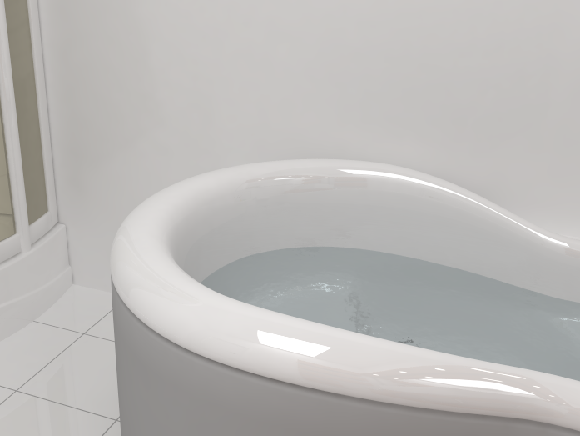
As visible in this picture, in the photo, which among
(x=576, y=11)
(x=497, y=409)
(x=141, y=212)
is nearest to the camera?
(x=497, y=409)

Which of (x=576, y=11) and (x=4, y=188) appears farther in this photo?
(x=4, y=188)

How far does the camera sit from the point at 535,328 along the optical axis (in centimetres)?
167

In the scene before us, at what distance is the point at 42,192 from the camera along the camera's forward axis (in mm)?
2465

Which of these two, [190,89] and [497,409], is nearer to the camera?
[497,409]

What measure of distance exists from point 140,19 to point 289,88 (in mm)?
511

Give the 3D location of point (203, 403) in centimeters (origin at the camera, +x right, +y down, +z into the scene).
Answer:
(-15, 32, 128)

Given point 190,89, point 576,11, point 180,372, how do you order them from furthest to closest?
point 190,89 → point 576,11 → point 180,372

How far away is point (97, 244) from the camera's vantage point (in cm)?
257

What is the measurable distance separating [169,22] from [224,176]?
1.94 feet

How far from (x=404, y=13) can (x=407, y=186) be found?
451mm

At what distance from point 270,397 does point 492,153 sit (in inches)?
42.2

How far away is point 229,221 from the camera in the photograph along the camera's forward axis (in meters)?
1.87

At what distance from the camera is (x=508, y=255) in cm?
184

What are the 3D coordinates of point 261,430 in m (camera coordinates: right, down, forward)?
(-0.05, 0.36, 1.24)

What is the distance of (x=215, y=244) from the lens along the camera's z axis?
6.05 feet

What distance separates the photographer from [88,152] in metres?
2.45

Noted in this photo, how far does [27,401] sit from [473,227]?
1.30 meters

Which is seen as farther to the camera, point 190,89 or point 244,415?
point 190,89

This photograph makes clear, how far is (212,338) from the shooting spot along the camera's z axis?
48.4 inches

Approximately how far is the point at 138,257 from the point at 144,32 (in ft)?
3.34

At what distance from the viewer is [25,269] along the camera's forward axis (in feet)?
7.75

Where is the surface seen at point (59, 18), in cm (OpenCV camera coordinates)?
(-73, -63, 230)
